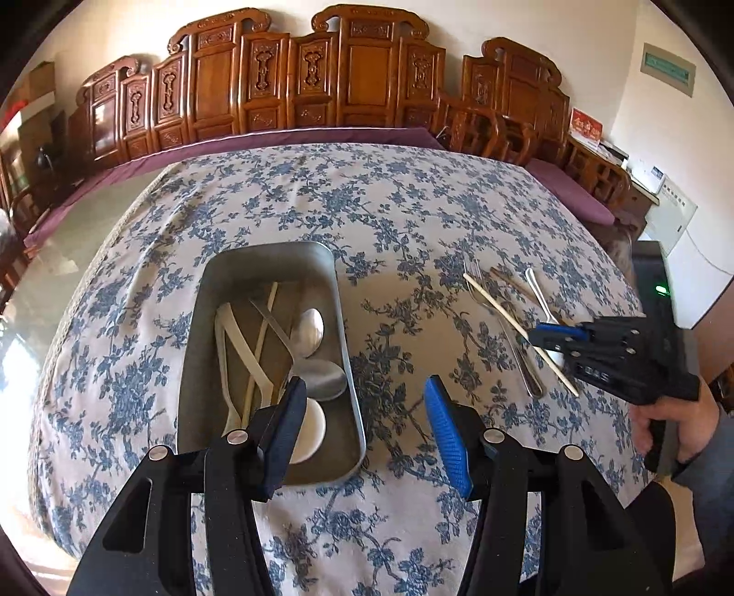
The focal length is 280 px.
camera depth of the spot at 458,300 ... 30.6 centimetres
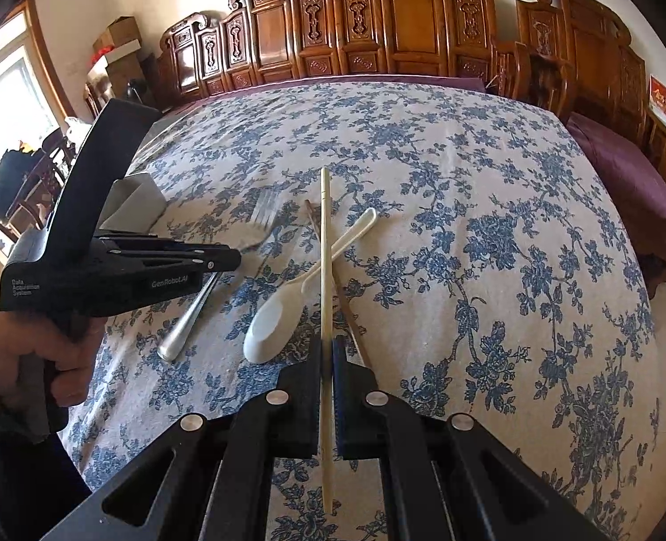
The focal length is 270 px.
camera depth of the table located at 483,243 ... 19.9 centimetres
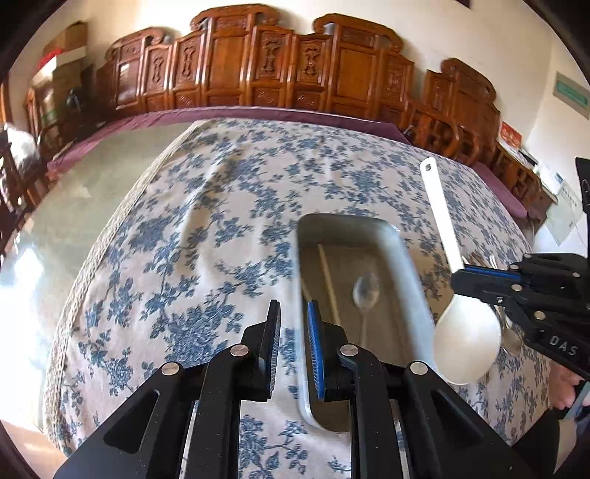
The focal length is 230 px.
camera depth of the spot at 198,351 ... 18.6 centimetres
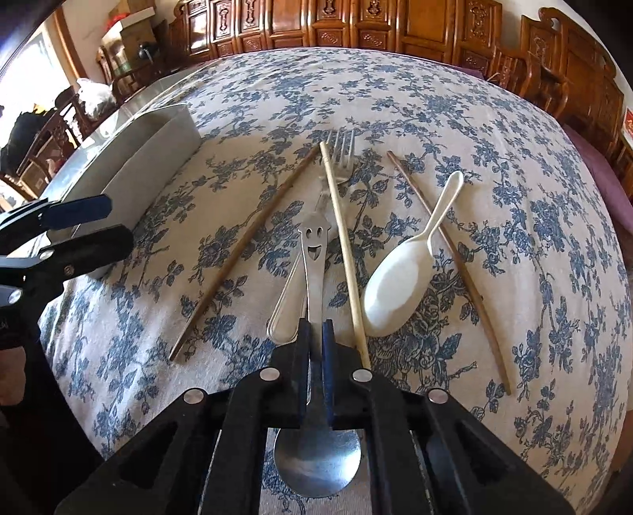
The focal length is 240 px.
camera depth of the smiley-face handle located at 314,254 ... 14.1 centimetres
